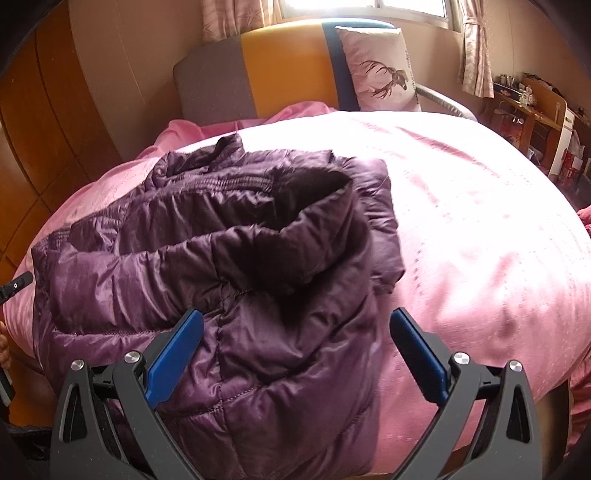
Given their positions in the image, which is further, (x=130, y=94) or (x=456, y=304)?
(x=130, y=94)

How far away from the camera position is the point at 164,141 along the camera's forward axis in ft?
2.611

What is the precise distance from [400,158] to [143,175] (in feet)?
1.793

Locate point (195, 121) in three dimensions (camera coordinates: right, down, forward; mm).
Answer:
(-500, -637, 943)

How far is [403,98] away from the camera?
77.0 cm

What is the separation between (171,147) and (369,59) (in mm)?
947

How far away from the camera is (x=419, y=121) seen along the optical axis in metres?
0.384

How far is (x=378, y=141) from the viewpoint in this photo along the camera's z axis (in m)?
0.341

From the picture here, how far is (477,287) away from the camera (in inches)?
5.87

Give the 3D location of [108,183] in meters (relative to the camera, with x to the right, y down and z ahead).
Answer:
(-0.577, -0.198, 0.507)

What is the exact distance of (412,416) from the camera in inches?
3.98

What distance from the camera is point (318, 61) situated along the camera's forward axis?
791 mm

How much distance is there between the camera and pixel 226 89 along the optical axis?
861 mm

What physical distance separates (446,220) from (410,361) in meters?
0.182

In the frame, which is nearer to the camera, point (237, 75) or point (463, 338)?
point (463, 338)

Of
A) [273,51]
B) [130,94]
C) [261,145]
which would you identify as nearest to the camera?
[261,145]

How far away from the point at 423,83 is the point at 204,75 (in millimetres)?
1313
